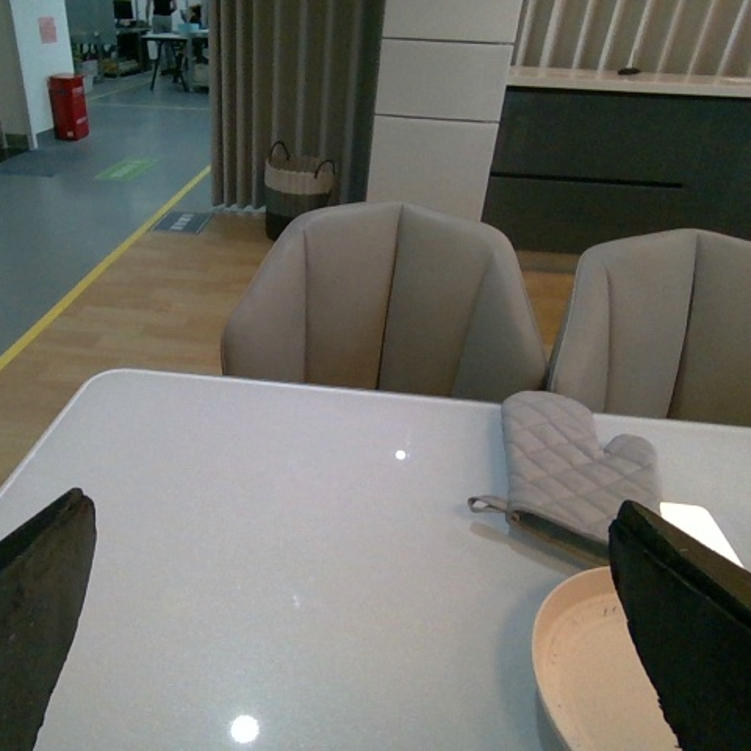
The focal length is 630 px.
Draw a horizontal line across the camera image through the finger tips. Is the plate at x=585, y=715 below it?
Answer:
yes
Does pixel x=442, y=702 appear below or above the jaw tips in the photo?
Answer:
below
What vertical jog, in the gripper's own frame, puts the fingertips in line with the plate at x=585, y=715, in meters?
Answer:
0.345 meters down
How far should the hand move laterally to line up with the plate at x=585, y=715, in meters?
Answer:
0.196 meters right
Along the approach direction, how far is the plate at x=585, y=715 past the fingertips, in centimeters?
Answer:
17.9 centimeters
